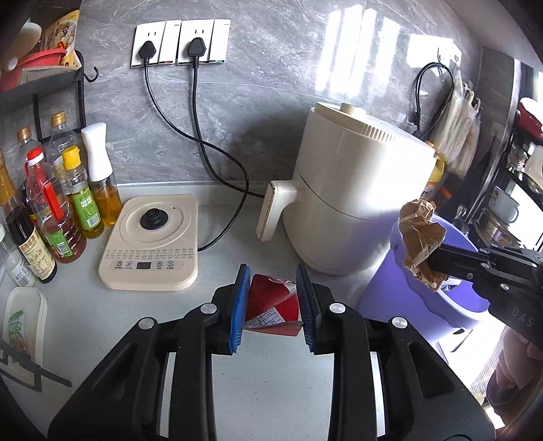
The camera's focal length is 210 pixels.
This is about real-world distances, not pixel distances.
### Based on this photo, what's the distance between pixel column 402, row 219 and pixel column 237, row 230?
The distance is about 0.326 m.

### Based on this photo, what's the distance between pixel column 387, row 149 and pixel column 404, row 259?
The distance is about 0.147 m.

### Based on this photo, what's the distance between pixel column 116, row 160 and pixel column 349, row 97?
The distance is about 0.516 m.

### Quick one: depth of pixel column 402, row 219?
Pixel column 402, row 219 sits about 0.116 m away.

